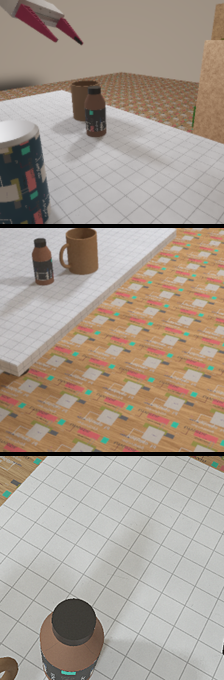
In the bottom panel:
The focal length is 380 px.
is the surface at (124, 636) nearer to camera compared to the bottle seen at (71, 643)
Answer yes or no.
no

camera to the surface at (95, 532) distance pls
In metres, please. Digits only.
0.422

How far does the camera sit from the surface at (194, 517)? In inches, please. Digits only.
17.7

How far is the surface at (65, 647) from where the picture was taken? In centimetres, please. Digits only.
25.7

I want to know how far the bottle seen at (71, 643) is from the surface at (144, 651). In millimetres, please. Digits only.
131

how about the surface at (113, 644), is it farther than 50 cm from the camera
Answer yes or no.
no

